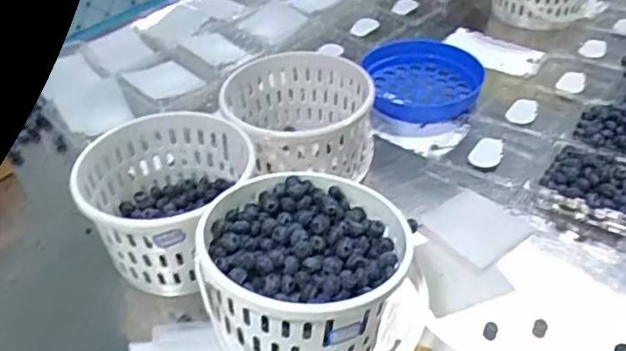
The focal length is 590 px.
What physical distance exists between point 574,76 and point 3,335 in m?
0.843

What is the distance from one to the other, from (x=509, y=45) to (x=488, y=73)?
4.75 inches

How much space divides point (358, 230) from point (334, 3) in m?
0.672

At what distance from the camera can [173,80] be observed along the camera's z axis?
3.003 feet

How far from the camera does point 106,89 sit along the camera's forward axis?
0.883 metres

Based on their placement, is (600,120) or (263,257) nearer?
(263,257)

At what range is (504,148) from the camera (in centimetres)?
78.3

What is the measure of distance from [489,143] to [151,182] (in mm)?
435

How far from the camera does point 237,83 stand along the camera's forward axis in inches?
28.70

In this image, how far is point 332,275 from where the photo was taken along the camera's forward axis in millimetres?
499

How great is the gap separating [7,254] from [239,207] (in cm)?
33.1

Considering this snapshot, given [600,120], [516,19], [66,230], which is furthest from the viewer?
[516,19]

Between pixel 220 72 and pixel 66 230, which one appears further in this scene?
pixel 220 72

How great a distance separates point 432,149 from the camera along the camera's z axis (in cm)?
78.6

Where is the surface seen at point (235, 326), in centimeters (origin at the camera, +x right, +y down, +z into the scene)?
(-6.1, 12.0, 46.8)

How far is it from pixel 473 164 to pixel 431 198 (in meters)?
0.080

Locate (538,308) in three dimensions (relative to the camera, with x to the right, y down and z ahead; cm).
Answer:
(22.1, 13.0, 57.6)

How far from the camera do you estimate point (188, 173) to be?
0.707 m

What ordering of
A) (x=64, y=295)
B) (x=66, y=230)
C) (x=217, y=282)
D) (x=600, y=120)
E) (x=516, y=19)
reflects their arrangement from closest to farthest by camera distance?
(x=217, y=282) < (x=64, y=295) < (x=66, y=230) < (x=600, y=120) < (x=516, y=19)

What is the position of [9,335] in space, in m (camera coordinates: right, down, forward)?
(-0.302, 0.159, 0.584)

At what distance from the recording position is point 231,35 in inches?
40.65

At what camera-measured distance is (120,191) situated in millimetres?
675

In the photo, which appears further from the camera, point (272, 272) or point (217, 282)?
point (272, 272)
